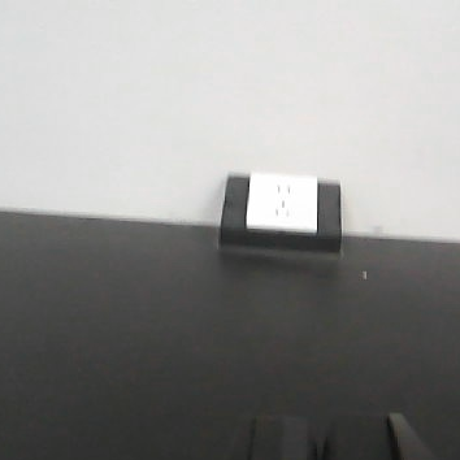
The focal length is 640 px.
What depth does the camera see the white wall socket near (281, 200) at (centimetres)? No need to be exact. About 80 cm.
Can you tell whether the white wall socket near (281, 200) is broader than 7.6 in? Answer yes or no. no
